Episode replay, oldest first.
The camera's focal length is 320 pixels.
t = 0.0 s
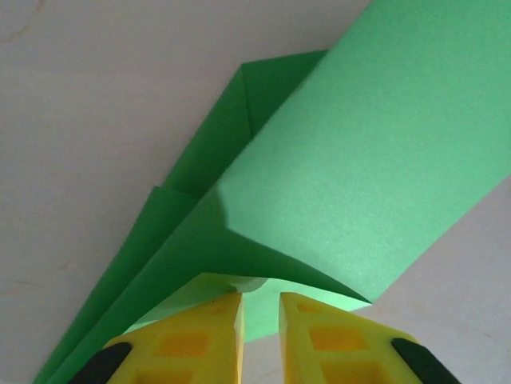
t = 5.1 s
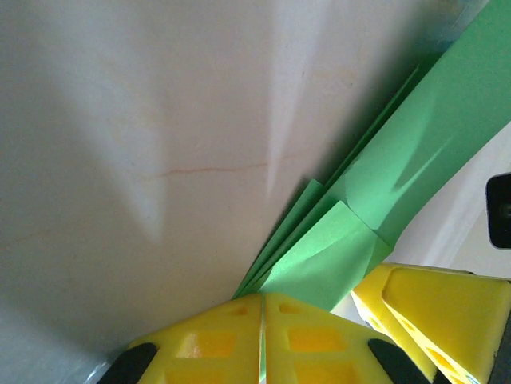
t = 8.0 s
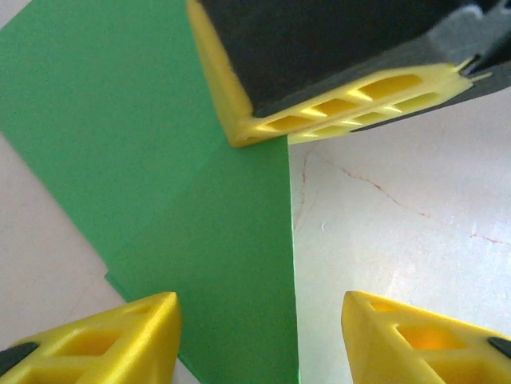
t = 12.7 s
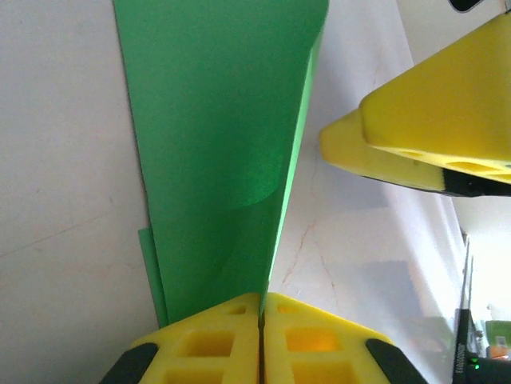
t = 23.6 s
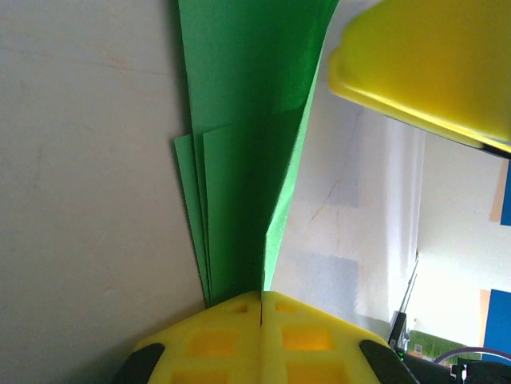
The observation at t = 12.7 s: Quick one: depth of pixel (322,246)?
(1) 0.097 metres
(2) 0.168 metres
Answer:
2
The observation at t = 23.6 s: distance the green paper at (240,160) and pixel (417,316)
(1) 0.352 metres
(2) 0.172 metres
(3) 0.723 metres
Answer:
3
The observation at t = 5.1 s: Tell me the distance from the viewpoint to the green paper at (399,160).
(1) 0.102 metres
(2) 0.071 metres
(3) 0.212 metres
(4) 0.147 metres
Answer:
1
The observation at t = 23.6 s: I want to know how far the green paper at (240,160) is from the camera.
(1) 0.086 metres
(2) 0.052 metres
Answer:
1
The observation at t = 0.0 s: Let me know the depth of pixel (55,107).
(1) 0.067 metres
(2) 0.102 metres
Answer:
2
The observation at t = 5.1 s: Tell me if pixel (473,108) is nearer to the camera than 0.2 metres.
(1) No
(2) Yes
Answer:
2
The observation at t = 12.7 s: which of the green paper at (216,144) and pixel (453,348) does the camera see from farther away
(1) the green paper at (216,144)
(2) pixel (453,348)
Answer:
2
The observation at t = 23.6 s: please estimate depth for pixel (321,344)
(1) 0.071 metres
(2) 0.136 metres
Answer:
1
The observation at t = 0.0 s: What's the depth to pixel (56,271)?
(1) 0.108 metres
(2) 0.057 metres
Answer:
1
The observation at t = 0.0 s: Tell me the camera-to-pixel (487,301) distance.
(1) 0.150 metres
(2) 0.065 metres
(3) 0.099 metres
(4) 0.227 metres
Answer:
1
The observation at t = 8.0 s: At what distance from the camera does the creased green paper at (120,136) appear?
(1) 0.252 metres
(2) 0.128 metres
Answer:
2
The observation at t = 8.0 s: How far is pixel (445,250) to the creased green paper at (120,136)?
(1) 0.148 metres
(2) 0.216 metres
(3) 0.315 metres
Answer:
1
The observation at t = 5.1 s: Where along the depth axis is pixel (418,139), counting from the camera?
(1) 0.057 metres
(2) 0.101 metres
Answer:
2
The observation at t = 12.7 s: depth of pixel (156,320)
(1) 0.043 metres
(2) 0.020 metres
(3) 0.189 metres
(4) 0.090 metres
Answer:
4
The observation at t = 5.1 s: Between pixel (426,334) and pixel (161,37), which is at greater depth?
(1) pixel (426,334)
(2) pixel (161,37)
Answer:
1
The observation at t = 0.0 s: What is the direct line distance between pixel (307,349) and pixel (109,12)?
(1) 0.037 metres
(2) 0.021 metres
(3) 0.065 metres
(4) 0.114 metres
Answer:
4
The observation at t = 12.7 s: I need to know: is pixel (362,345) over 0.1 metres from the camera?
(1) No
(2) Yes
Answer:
1
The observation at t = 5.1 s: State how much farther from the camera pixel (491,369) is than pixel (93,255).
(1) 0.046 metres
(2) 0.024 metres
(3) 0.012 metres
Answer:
1
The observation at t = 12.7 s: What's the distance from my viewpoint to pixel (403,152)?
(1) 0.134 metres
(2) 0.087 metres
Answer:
2
